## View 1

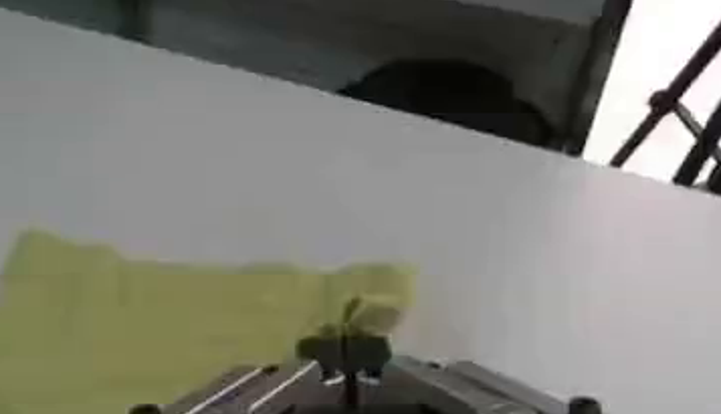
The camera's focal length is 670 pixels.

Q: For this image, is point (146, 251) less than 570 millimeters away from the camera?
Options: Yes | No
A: Yes
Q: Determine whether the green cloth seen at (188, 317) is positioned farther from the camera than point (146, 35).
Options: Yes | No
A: No
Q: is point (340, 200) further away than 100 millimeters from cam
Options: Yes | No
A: Yes
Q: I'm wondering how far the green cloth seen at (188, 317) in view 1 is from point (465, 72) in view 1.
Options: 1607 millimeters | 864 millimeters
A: 864 millimeters
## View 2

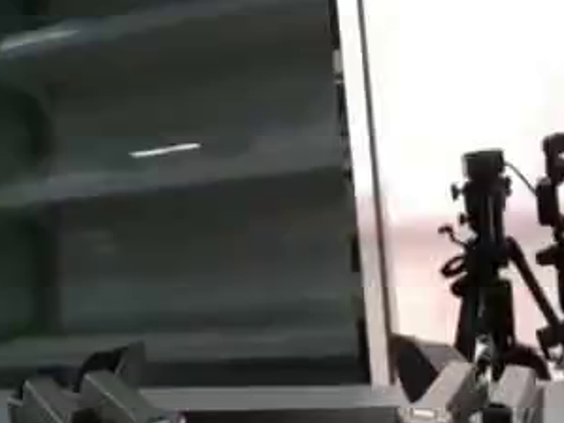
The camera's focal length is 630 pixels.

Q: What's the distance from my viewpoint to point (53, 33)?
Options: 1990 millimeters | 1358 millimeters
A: 1358 millimeters
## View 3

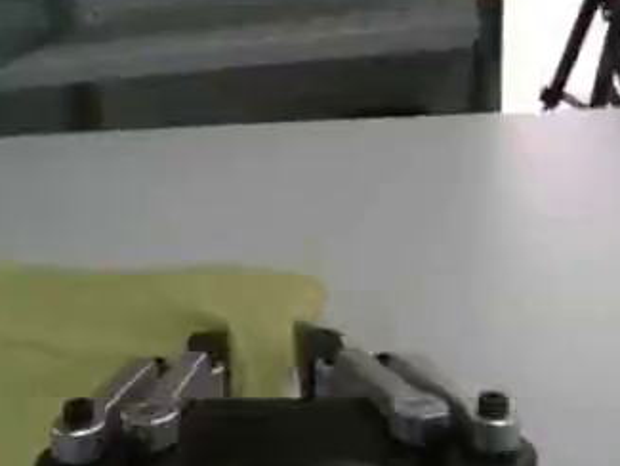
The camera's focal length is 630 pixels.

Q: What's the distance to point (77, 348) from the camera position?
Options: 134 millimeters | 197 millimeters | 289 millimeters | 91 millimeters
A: 289 millimeters
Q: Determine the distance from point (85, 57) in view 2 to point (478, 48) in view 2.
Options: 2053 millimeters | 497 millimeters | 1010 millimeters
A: 1010 millimeters
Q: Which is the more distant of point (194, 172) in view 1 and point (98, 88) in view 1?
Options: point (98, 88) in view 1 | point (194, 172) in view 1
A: point (98, 88) in view 1
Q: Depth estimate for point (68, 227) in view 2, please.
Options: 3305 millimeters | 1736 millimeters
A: 1736 millimeters
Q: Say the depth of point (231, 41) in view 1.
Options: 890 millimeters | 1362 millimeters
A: 1362 millimeters
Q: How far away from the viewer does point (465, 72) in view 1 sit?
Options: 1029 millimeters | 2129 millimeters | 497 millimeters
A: 1029 millimeters
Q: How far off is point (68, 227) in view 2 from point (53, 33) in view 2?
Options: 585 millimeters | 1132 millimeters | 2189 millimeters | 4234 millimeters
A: 585 millimeters
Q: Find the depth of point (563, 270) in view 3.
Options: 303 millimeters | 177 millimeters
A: 303 millimeters
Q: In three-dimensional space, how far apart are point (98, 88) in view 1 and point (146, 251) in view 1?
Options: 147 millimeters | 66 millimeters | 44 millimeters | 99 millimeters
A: 147 millimeters
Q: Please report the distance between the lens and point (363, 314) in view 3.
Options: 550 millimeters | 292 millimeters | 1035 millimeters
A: 292 millimeters
